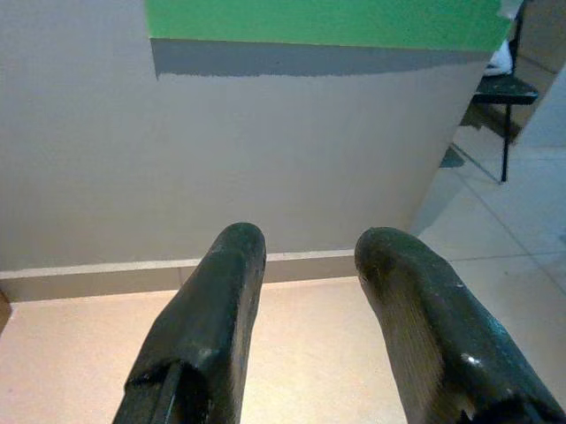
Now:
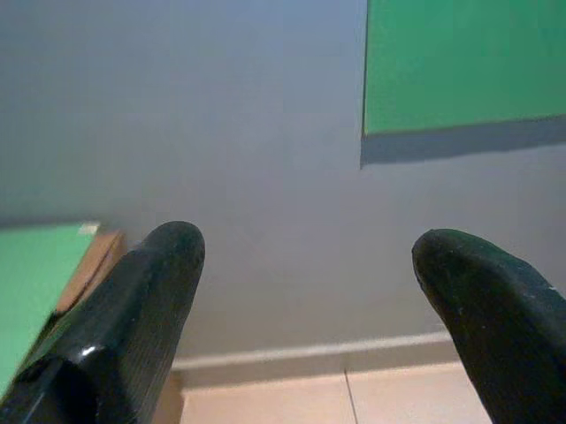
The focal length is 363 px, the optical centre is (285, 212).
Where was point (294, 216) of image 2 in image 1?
[94, 120]
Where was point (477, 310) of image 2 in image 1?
on the gripper
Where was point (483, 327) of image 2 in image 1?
on the gripper
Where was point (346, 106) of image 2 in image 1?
out of view
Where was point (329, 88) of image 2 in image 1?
out of view
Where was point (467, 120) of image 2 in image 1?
[254, 33]
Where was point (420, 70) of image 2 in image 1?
out of view
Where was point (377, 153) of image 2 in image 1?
[169, 58]
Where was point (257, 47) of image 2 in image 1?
out of view
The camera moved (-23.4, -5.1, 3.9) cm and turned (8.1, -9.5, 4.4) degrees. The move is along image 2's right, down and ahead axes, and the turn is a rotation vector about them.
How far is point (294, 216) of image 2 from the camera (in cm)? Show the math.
Same point in image 1: (94, 120)
Lens distortion: small
With the camera's turn undone = (94, 120) rotated by (-8.1, 9.5, -4.4) degrees = (165, 189)
Disparity in x = 165 - 294 = -129 px
Pixels from centre = 165 - 285 = -120 px
Depth = (focal length * move right - pixels from centre * move ahead) / disparity = (363 * (-23.4) - (-120) * 3.9) / (-129) = (-8494.2 - (-468)) / (-129) = -8026.2 / (-129) = 62.2 cm
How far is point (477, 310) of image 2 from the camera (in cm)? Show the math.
Same point in image 1: it moves with the camera, so can't triangulate
Estimated depth: about 7.5 cm
